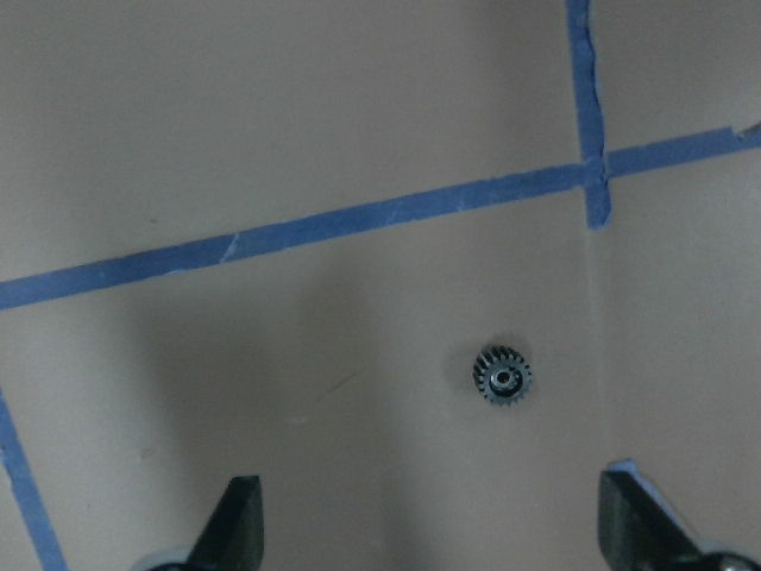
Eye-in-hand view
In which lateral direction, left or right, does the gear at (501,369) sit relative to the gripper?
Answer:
right
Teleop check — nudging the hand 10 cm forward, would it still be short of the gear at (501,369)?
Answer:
no
